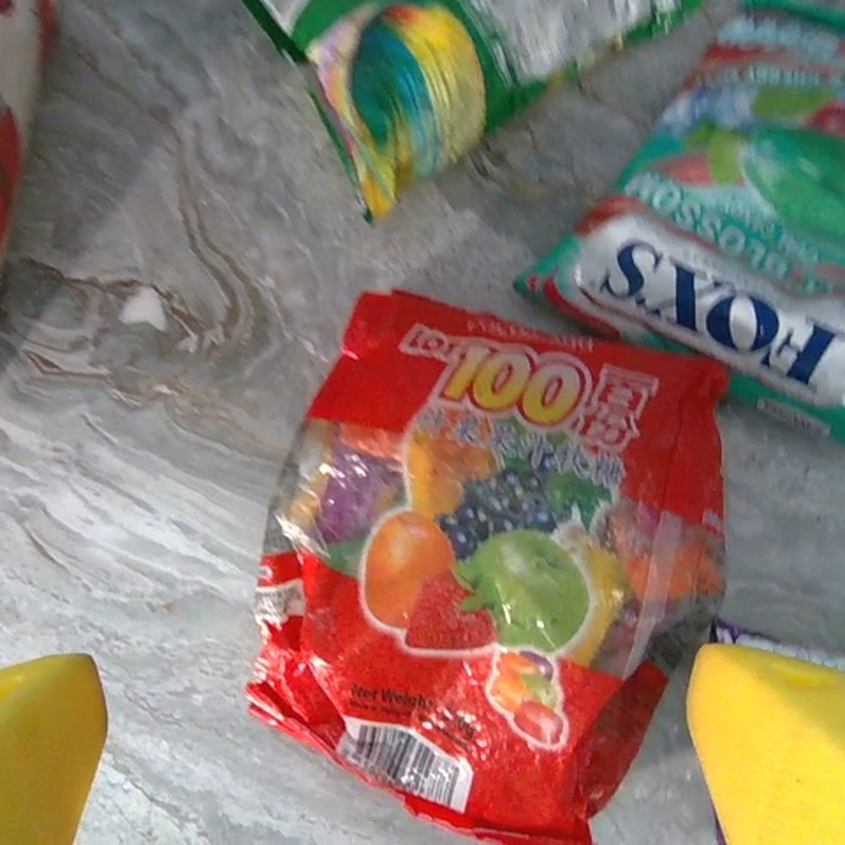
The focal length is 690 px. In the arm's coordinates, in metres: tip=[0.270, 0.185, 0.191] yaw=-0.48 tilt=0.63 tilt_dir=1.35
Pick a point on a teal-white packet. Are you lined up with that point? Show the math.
Teal-white packet: at (740, 245)
Spot straight below the gripper: (466, 604)
Error right in the image ≈ 0.093 m
Error up in the image ≈ 0.112 m
Image right, in the arm's axes = (cos(yaw), sin(yaw)) = (cos(-0.48), sin(-0.48)) = (0.887, -0.462)
Image up, in the arm's axes = (-sin(yaw), cos(yaw)) = (0.462, 0.887)
Move = error right × image right + error up × image up = 0.093 × (0.887, -0.462) + 0.112 × (0.462, 0.887) = (0.134, 0.056) m
New position = tip + move = (0.270, 0.185) + (0.134, 0.056) = (0.404, 0.241) m
Distance to move = √(0.134² + 0.056²) = 0.145 m
Lined up (within 0.02 m)? 0.145 ≥ 0.02, so no
